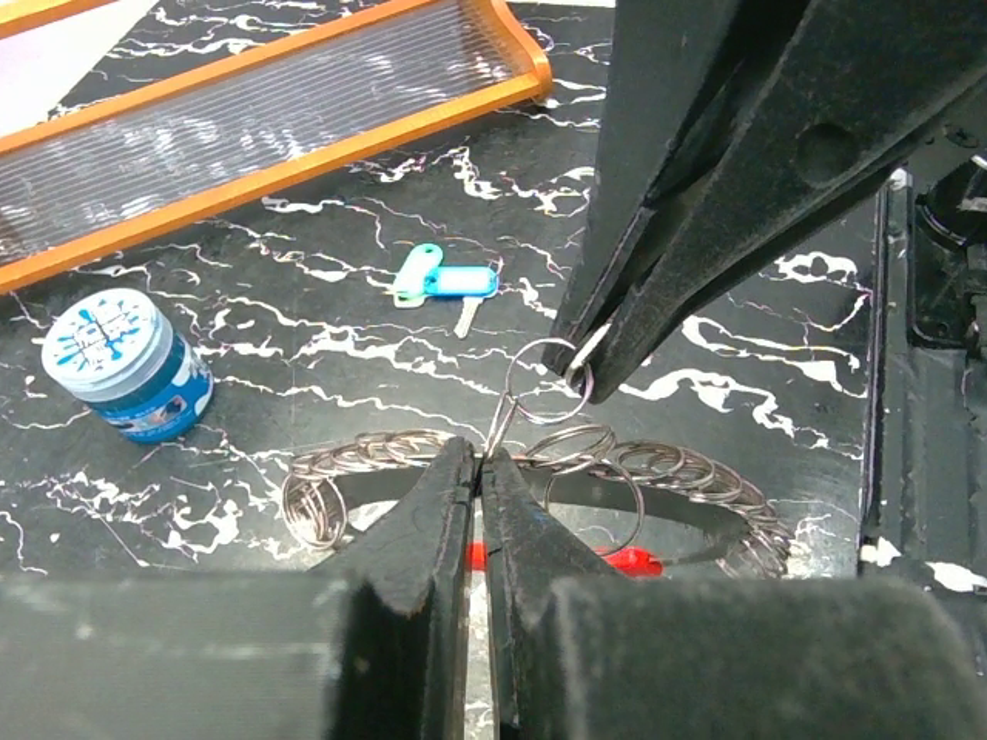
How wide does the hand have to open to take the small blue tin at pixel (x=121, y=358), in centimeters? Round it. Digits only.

6

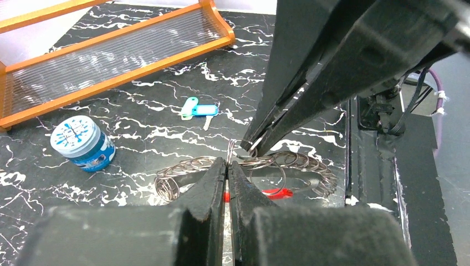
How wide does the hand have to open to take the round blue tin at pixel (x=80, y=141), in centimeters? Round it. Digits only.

6

